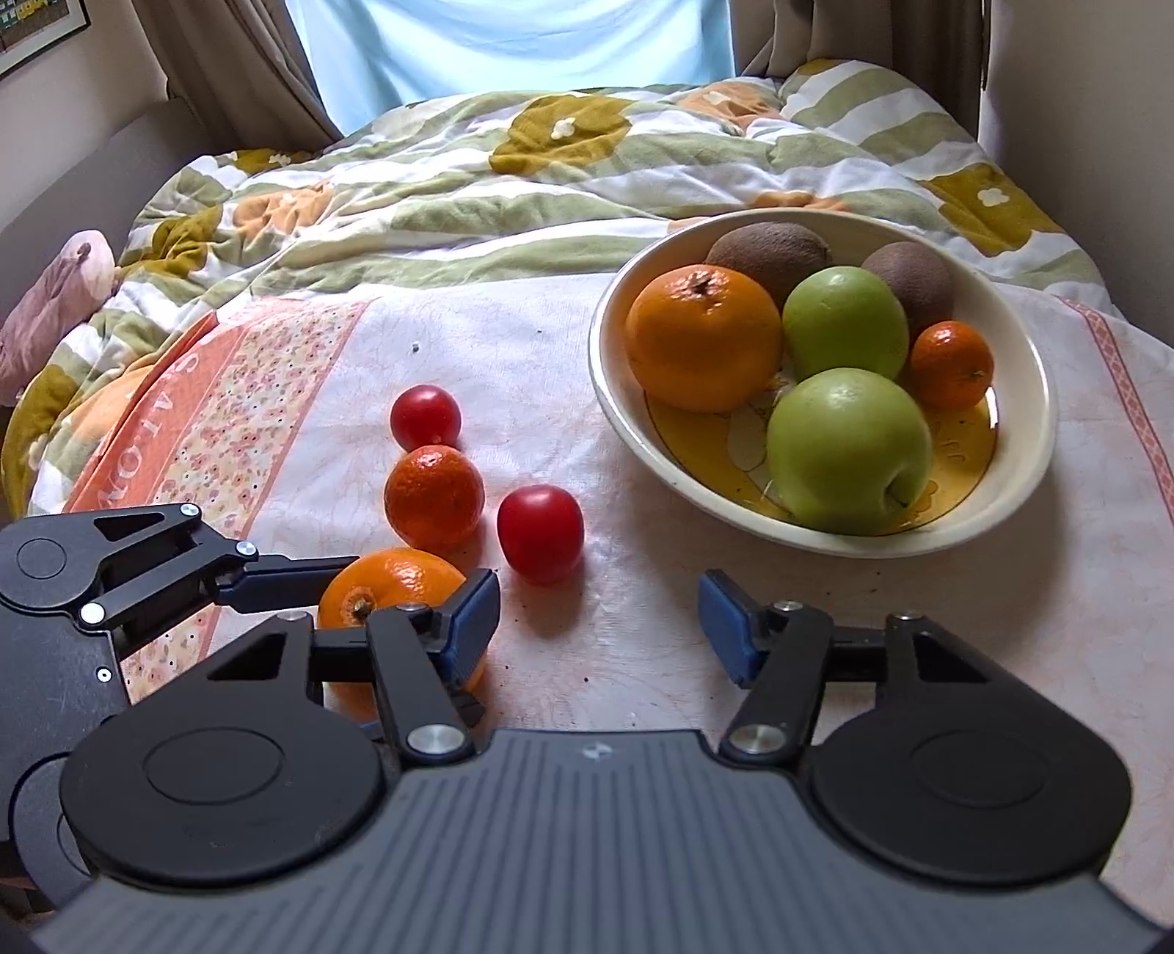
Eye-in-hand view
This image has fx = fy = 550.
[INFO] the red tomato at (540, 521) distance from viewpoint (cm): 18.1
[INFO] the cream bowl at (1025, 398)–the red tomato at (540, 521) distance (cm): 20.1
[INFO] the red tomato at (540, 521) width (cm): 2.9
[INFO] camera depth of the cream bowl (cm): 17.4
